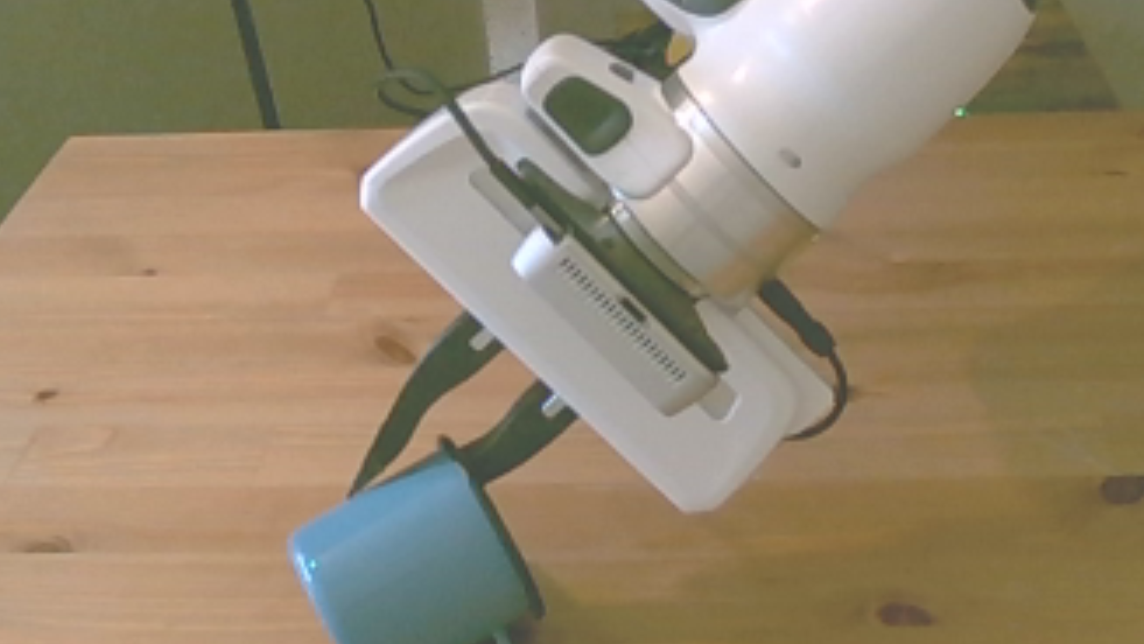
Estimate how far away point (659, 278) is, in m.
0.528
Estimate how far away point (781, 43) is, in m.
0.505
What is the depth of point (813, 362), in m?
0.567
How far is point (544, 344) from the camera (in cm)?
54.7
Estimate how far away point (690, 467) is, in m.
0.562
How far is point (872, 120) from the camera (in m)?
0.503
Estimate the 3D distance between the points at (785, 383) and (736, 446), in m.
0.033
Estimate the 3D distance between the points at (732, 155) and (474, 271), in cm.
11.4
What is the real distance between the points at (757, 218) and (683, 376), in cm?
8.2
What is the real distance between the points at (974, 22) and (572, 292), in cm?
18.5
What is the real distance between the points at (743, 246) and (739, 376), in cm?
6.4
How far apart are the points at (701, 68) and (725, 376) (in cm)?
12.5
